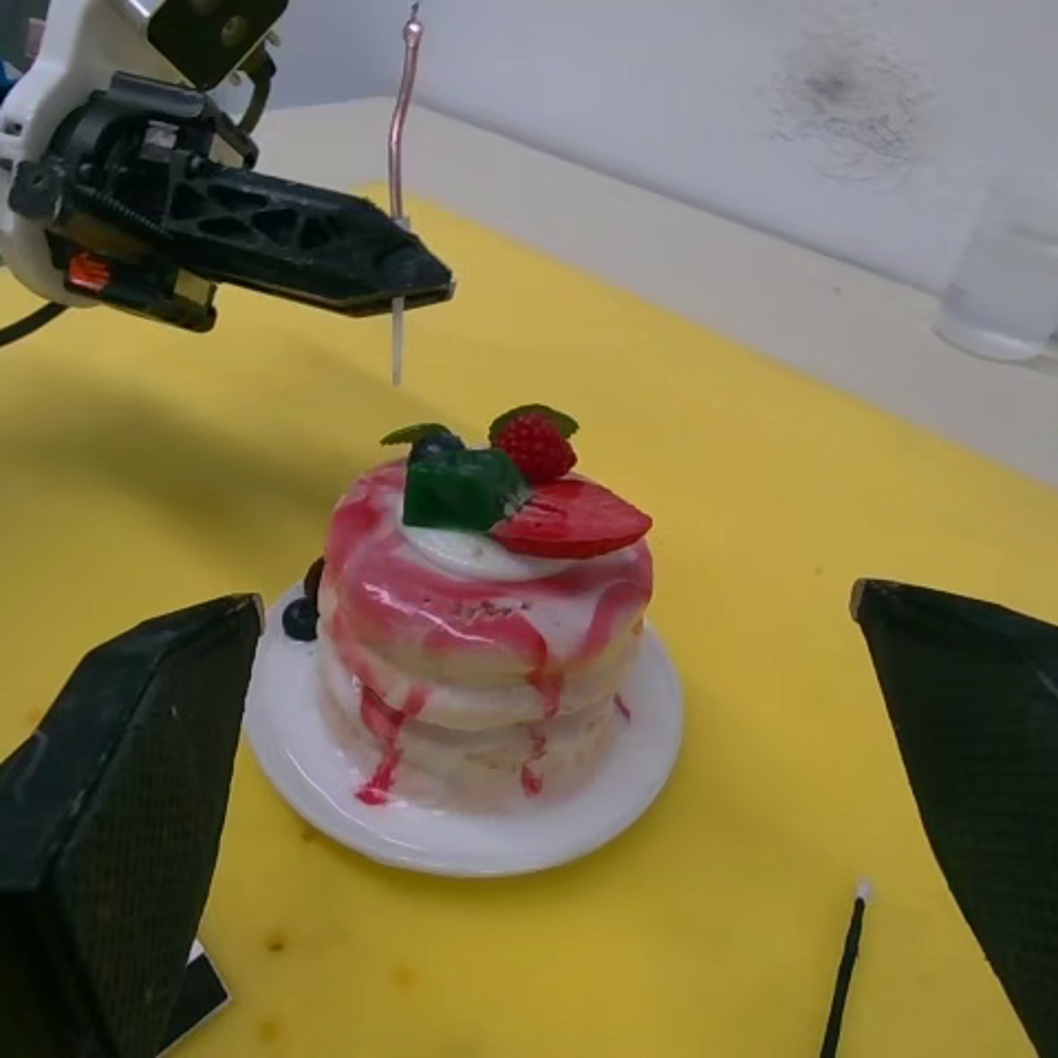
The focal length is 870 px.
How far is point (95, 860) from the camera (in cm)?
6.1
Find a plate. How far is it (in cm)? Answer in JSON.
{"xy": [305, 765], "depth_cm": 21.2}
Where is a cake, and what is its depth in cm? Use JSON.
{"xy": [477, 594], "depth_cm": 18.3}
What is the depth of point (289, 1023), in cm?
17.6
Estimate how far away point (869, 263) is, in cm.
64.6
